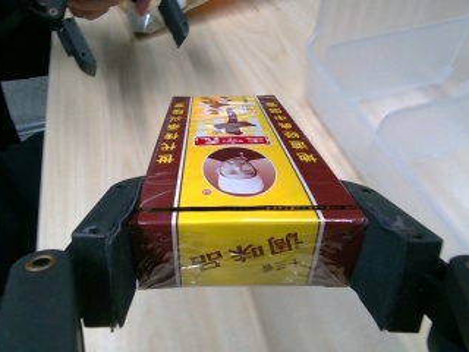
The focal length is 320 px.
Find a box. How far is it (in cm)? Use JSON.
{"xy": [248, 219], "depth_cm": 7.6}
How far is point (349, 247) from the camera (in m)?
0.079
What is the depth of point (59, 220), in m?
0.238
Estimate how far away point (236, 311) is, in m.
0.188
